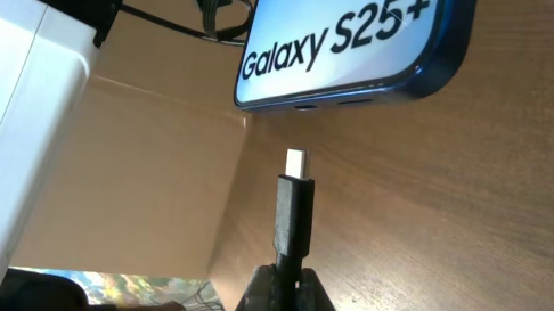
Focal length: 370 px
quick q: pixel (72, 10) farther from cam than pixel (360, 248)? No
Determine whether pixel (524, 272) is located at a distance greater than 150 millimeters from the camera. Yes
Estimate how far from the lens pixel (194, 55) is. 774 millimeters
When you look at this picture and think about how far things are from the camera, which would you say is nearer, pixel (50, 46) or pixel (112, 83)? Pixel (50, 46)
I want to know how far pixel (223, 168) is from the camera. 860 millimeters
